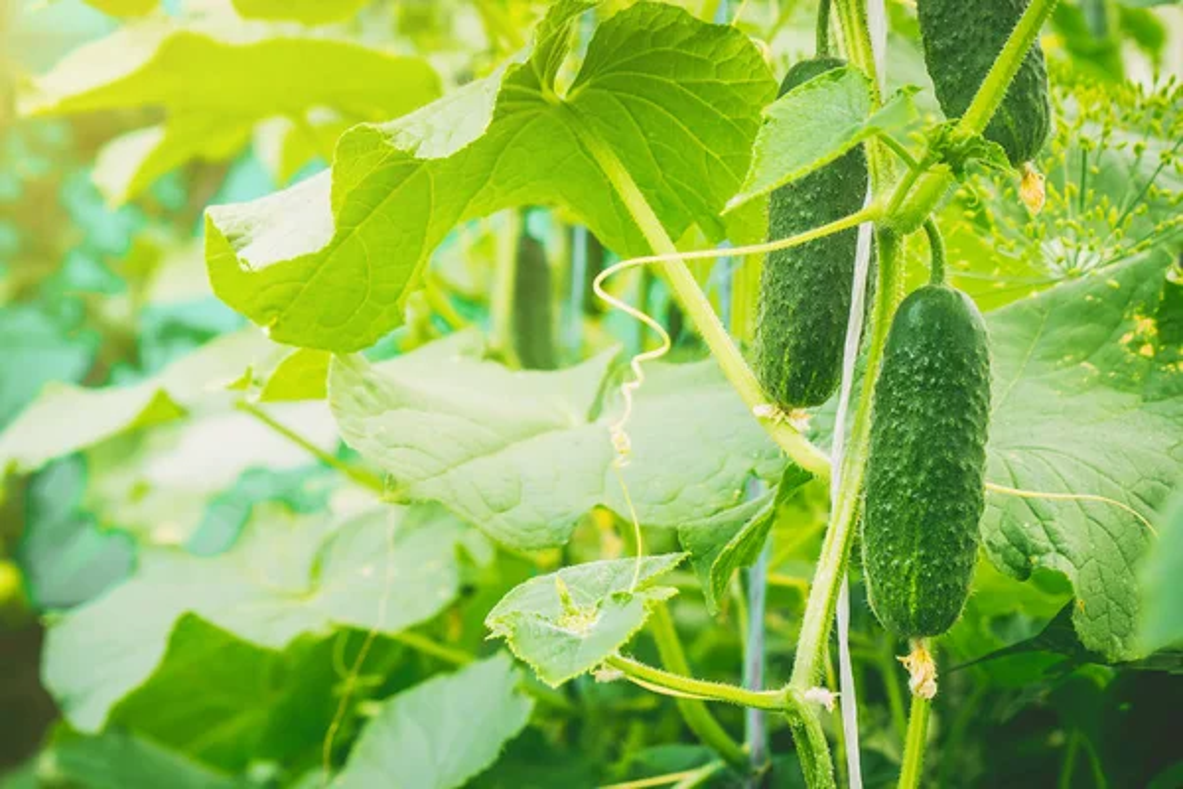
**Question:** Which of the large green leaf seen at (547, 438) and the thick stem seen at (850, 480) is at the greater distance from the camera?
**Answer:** large green leaf

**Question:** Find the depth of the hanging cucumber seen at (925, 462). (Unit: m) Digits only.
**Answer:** 0.47

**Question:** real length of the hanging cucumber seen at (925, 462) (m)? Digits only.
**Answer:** 0.10

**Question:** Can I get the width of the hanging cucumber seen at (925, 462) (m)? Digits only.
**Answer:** 0.03

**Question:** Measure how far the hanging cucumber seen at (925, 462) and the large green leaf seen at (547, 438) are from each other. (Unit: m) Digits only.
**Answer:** 0.24

